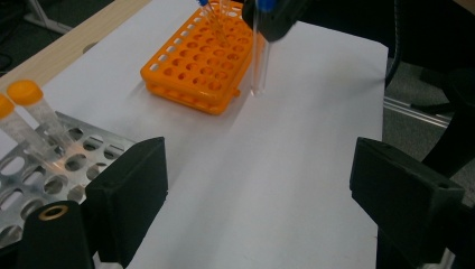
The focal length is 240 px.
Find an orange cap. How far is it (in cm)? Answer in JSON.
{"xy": [25, 93], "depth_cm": 19.4}
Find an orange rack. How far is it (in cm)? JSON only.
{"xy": [193, 71], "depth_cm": 33.8}
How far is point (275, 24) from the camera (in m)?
0.16
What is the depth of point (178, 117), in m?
0.35
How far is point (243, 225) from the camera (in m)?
0.27
